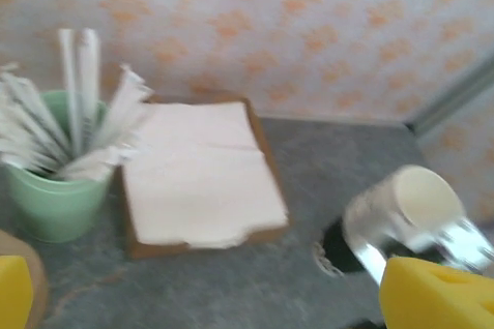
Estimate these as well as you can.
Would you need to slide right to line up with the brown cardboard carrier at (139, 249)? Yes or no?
no

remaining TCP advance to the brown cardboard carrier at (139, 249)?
0.287 meters ahead.

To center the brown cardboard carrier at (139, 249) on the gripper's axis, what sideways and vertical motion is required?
Move the gripper 0.075 meters left and 0.258 meters down.

